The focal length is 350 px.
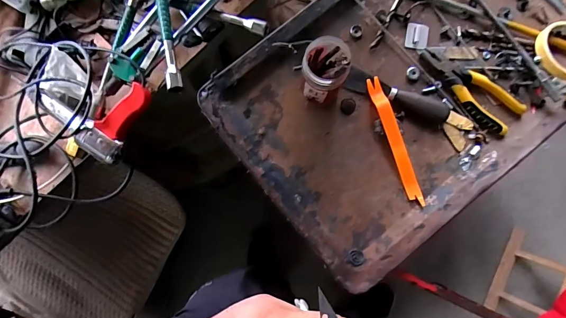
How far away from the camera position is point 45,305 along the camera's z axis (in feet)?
3.205

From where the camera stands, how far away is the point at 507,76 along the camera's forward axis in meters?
0.533

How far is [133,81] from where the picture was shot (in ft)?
1.946

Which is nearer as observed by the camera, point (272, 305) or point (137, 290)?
point (272, 305)

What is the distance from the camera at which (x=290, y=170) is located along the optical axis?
518 millimetres

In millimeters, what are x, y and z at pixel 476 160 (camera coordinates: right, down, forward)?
(285, 2, 511)

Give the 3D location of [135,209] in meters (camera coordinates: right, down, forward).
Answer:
(-0.401, 0.137, 0.944)

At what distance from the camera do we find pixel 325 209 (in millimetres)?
510

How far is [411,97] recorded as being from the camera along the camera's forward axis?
0.519 metres

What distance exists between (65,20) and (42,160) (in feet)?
0.900

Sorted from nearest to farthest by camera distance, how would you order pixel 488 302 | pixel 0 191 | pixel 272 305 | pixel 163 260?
pixel 272 305 < pixel 0 191 < pixel 163 260 < pixel 488 302

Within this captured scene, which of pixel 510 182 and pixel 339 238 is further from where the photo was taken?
pixel 510 182

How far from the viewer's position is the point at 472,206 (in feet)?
3.864

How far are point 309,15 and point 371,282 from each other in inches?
16.13

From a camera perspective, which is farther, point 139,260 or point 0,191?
point 139,260

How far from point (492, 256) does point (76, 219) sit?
1326 mm

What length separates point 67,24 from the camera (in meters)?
0.665

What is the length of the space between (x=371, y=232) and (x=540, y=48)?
372mm

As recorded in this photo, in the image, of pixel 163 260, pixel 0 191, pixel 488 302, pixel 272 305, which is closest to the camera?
pixel 272 305

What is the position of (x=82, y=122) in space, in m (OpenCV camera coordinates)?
(-0.341, -0.063, 0.592)

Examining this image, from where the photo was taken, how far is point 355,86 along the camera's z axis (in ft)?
1.744

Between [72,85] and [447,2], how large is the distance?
0.660m

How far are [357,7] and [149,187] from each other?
0.694m
